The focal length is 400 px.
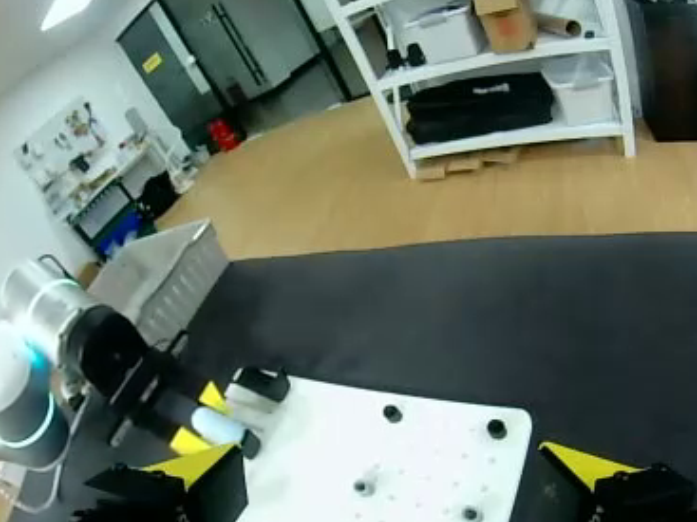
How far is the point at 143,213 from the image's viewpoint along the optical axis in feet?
12.120

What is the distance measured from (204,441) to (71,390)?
161mm

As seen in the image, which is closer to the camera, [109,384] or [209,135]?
[109,384]

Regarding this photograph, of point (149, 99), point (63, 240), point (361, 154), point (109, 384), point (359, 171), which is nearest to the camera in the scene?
point (109, 384)

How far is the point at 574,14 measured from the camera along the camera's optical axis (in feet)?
4.730

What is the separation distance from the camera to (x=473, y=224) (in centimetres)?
161.8

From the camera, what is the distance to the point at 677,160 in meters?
1.308

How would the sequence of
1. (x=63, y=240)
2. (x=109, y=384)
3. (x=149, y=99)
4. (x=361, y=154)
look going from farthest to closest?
1. (x=149, y=99)
2. (x=63, y=240)
3. (x=361, y=154)
4. (x=109, y=384)

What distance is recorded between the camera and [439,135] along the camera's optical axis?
1.959m

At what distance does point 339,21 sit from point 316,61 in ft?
7.443

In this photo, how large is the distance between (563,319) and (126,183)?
189.35 inches

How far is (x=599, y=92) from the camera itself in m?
1.414

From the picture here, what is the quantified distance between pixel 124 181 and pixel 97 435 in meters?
4.416

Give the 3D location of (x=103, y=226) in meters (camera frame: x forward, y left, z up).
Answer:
(3.509, 2.476, 0.412)

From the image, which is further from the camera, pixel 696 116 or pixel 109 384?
pixel 696 116

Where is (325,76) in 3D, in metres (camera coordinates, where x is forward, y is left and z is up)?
(3.777, 0.277, 1.868)

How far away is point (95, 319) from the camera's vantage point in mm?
291

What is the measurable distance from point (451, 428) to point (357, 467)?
0.075 m

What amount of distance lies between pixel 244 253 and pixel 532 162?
5.560 feet

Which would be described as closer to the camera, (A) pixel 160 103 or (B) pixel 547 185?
(B) pixel 547 185

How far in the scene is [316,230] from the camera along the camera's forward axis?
2164 millimetres

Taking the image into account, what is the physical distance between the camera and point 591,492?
0.202ft

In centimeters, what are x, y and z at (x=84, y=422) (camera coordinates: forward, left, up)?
(51.5, 44.3, -24.0)
